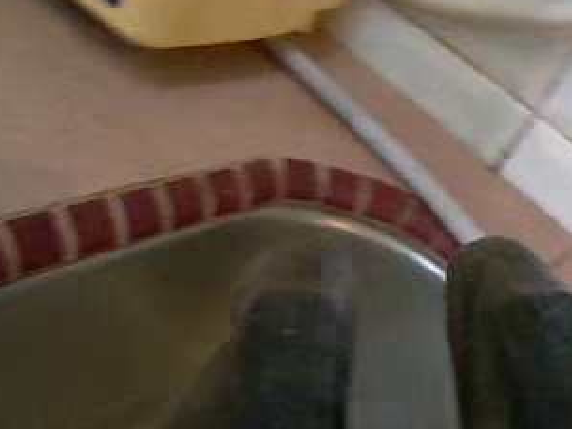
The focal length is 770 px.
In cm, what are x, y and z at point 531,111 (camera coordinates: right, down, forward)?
(11.7, -5.0, 35.9)

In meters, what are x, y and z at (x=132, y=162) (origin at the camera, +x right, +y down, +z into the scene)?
(-0.054, -0.018, 0.272)

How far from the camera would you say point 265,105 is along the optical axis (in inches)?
13.34

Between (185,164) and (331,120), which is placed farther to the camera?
(331,120)

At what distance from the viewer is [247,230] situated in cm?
29.6

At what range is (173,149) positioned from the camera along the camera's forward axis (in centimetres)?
28.8

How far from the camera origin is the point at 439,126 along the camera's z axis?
38.8 cm

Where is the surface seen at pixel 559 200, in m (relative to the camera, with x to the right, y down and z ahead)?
(0.132, -0.007, 0.358)

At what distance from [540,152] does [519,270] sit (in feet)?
0.961

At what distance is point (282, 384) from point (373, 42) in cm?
36.0

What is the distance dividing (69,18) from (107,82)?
0.046 m

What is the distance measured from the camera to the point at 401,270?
312mm

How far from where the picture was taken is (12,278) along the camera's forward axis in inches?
8.89

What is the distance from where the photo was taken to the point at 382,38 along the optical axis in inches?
15.80

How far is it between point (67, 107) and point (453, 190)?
0.555 ft

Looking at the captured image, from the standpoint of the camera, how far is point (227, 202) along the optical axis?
0.936 ft

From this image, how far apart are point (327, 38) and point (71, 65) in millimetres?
155

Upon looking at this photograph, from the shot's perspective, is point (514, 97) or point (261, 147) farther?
point (514, 97)

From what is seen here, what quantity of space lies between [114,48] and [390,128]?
0.429 ft

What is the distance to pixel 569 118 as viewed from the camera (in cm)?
34.7
